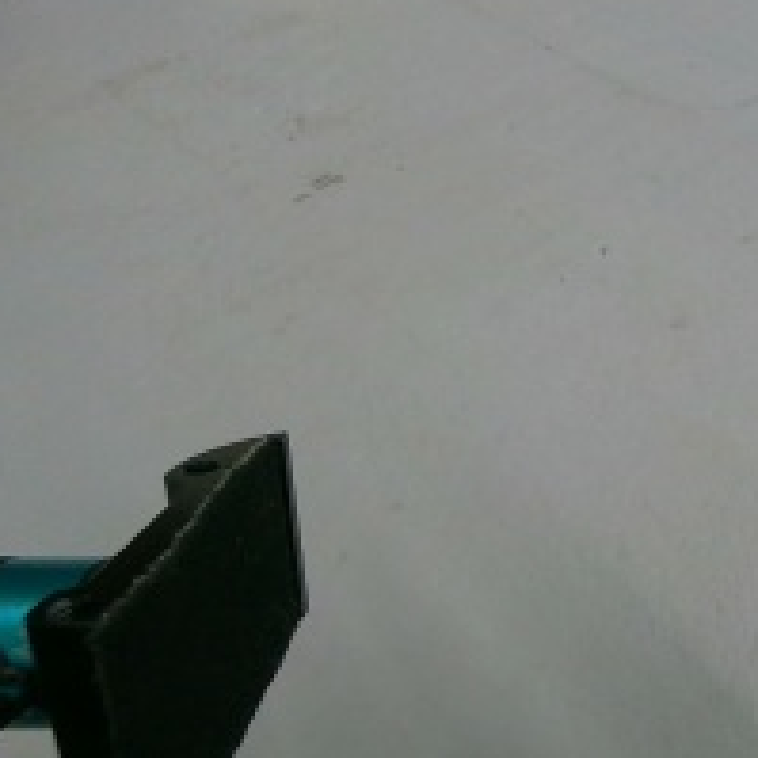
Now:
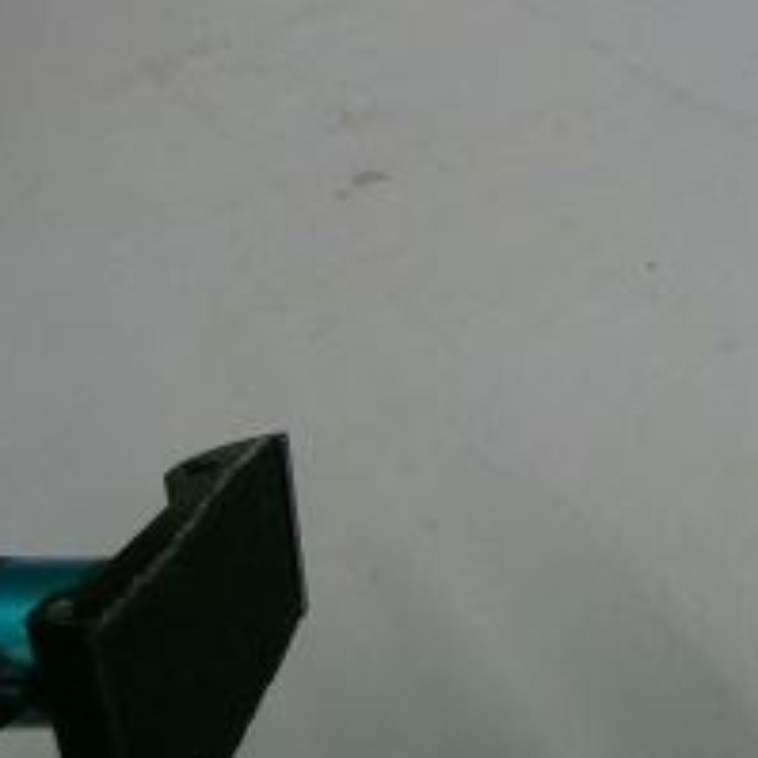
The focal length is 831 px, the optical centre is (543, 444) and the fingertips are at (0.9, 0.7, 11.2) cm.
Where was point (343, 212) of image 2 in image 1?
[303, 214]
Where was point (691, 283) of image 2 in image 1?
[642, 266]
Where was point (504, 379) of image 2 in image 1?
[464, 364]
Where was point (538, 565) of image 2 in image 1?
[503, 539]
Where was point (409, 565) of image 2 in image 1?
[378, 547]
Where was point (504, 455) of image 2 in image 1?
[466, 436]
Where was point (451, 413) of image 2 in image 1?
[413, 399]
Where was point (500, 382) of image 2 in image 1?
[460, 368]
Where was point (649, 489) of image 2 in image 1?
[607, 461]
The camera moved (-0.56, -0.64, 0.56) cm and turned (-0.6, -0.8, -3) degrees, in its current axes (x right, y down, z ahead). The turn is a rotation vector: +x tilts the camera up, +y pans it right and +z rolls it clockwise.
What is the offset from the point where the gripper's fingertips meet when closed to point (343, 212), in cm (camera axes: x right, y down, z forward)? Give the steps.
Same point in image 1: (303, 214)
Lens distortion: small
With the camera's turn undone = (303, 214) rotated by (0.6, 0.8, 3) degrees = (327, 194)
Disparity in y = 194 - 212 = -18 px
Pixels from centre = 194 - 444 = -250 px
Depth = (focal length * move down - pixels from centre * move ahead) / disparity = (831 * (-0.64) - (-250) * 0.56) / (-18) = (-531.84 - (-140)) / (-18) = -391.84 / (-18) = 21.8 cm
Right of the camera = (x - centre x) * depth / focal length = (343 - 543) * 21.8 / 831 = -5.2 cm
Down from the camera = (y - centre y) * depth / focal length = (212 - 444) * 21.8 / 831 = -6.1 cm
From the fingertips = (right, down, depth) - fingertips = (-5.2, -6.1, 21.8) - (0.9, 0.7, 11.2) = (-6.1, -6.8, 10.6) cm
Between the fingers? no
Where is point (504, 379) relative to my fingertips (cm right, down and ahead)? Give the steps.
Same point in image 1: (464, 364)
Lens distortion: small
With the camera's turn undone = (464, 364) rotated by (0.6, 0.8, 3) degrees = (480, 352)
Disparity in y = 352 - 379 = -27 px
Pixels from centre = 352 - 444 = -92 px
Depth = (focal length * move down - pixels from centre * move ahead) / disparity = (831 * (-0.64) - (-92) * 0.56) / (-27) = (-531.84 - (-51.52)) / (-27) = -480.32 / (-27) = 17.8 cm
Right of the camera = (x - centre x) * depth / focal length = (504 - 543) * 17.8 / 831 = -0.8 cm
Down from the camera = (y - centre y) * depth / focal length = (379 - 444) * 17.8 / 831 = -1.4 cm
From the fingertips = (right, down, depth) - fingertips = (-0.8, -1.4, 17.8) - (0.9, 0.7, 11.2) = (-1.7, -2.1, 6.6) cm
Between the fingers? no
